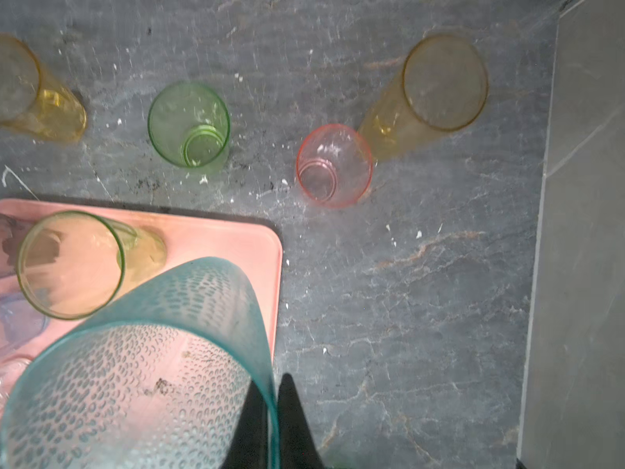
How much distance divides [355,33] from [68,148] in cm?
42.5

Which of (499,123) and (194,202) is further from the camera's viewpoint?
(499,123)

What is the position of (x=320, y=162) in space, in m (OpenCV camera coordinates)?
(0.008, -0.095, 0.376)

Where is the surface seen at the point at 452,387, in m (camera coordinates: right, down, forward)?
(0.199, 0.208, 0.418)

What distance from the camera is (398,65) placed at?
40.8 cm

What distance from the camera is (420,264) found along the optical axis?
410mm

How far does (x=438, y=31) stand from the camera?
1.384 feet

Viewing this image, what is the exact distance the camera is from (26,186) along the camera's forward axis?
0.291 meters

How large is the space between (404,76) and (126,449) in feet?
1.038

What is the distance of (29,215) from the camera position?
0.946ft

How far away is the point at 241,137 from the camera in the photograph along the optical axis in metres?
0.354

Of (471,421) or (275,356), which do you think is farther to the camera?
(471,421)

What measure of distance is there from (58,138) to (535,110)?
671 millimetres

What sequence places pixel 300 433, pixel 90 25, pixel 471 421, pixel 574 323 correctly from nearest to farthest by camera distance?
pixel 300 433 → pixel 90 25 → pixel 471 421 → pixel 574 323

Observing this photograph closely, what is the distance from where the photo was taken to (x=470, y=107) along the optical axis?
0.887ft

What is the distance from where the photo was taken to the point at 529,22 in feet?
1.489

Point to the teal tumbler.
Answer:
(143, 366)

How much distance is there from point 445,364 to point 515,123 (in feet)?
1.156
